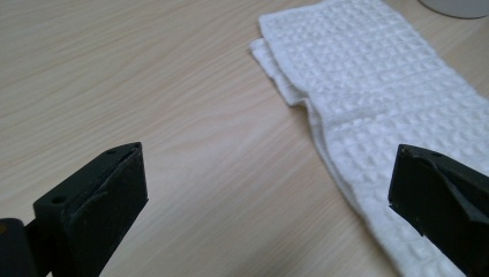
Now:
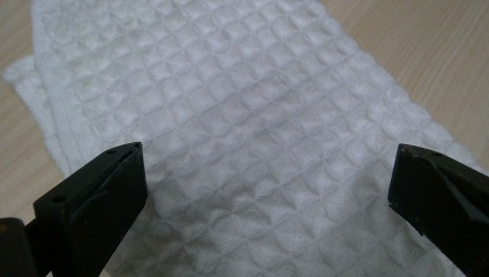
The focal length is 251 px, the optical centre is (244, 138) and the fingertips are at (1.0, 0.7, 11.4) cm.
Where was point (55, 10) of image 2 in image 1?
[273, 21]
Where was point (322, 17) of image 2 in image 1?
[425, 46]
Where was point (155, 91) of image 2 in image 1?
[330, 64]
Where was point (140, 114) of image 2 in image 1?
[324, 72]
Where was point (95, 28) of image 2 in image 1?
[295, 32]
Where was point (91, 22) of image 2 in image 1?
[293, 29]
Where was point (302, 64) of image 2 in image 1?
[413, 66]
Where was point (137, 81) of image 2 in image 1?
[321, 58]
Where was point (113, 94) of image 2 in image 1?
[308, 61]
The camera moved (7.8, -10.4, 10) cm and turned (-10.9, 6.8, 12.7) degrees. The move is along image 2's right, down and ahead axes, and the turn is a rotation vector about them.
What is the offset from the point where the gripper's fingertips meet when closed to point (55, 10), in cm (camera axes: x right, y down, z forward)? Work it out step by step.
Match in image 1: (273, 21)
Lens distortion: small
Corrected for the turn = (273, 21) rotated by (10.9, -6.8, -12.7) degrees = (210, -44)
Parallax in x = 210 - 55 = 155 px
Pixels from centre = 210 - 244 = -34 px
Depth = (focal length · move right - pixels from centre · move ahead) / parallax = (251 · 7.8 - (-34) · 10) / 155 = (1957.8 - (-340)) / 155 = 2297.8 / 155 = 14.8 cm
Right of the camera = (x - centre x) · depth / focal length = (55 - 244) · 14.8 / 251 = -11.1 cm
Down from the camera = (y - centre y) · depth / focal length = (10 - 138) · 14.8 / 251 = -7.5 cm
From the fingertips = (right, down, depth) - fingertips = (-11.1, -7.5, 14.8) - (1.0, 0.7, 11.4) = (-12.1, -8.2, 3.4) cm
If I closed now, would that point be between the fingertips? no
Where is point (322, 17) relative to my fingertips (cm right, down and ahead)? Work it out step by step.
Match in image 1: (425, 46)
Lens distortion: small
Corrected for the turn = (425, 46) rotated by (10.9, -6.8, -12.7) degrees = (369, -40)
Parallax in y = -40 - 17 = -57 px
Pixels from centre = -40 - 138 = -178 px
Depth = (focal length · move down - pixels from centre · move ahead) / parallax = (251 · (-10.4) - (-178) · 10) / (-57) = (-2610.4 - (-1780)) / (-57) = -830.4 / (-57) = 14.6 cm
Right of the camera = (x - centre x) · depth / focal length = (322 - 244) · 14.6 / 251 = 4.5 cm
Down from the camera = (y - centre y) · depth / focal length = (17 - 138) · 14.6 / 251 = -7.0 cm
From the fingertips = (right, down, depth) - fingertips = (4.5, -7.0, 14.6) - (1.0, 0.7, 11.4) = (3.5, -7.7, 3.2) cm
If I closed now, would that point be between the fingertips? no
